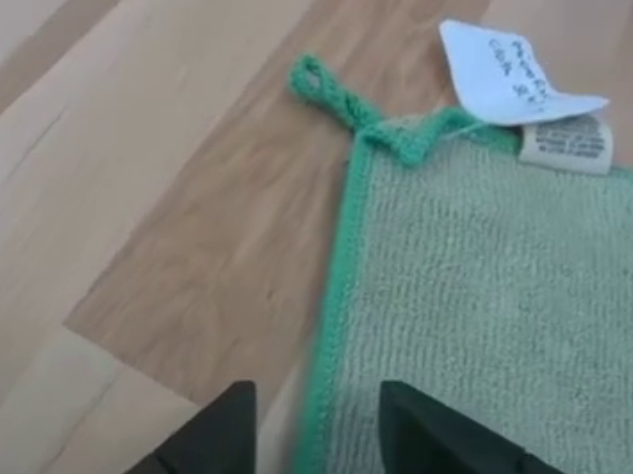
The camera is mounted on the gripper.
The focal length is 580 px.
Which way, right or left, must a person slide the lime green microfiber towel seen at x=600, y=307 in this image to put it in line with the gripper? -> Left
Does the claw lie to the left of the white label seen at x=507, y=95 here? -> Yes
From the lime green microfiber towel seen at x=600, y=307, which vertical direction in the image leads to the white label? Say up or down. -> Up
